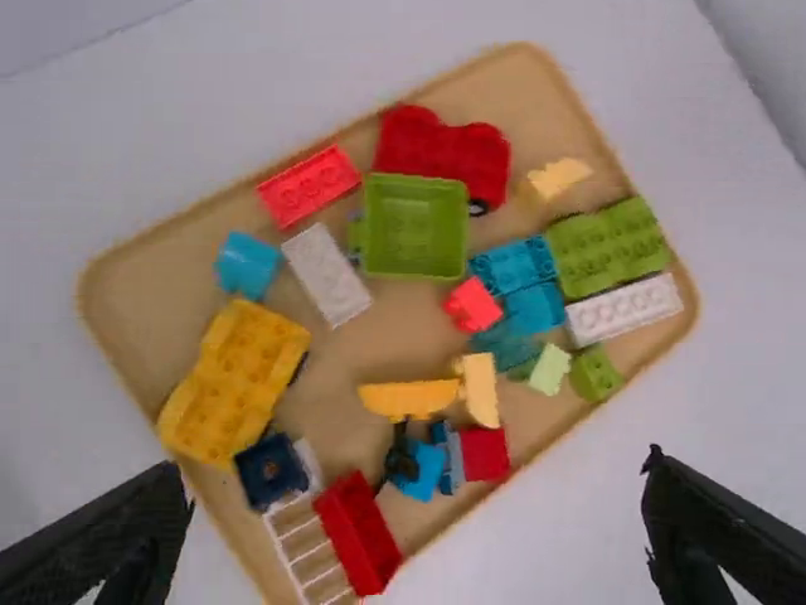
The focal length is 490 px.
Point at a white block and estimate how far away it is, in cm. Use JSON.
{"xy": [606, 315], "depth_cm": 36.1}
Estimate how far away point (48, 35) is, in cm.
29.7
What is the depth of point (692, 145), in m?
0.422
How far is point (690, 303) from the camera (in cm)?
38.9
